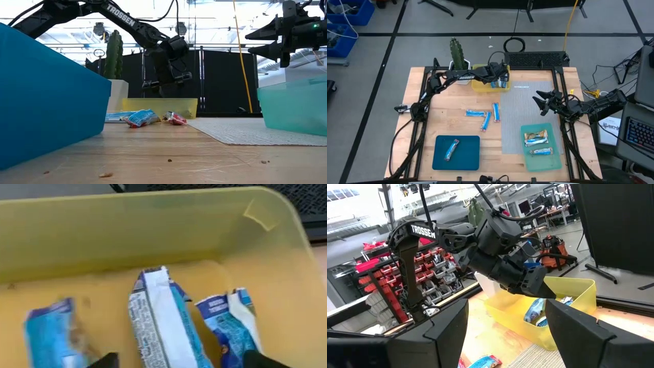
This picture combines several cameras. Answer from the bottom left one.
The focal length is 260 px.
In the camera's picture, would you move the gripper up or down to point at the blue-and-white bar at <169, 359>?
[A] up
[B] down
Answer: B
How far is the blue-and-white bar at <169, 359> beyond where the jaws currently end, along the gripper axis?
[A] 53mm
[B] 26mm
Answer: B
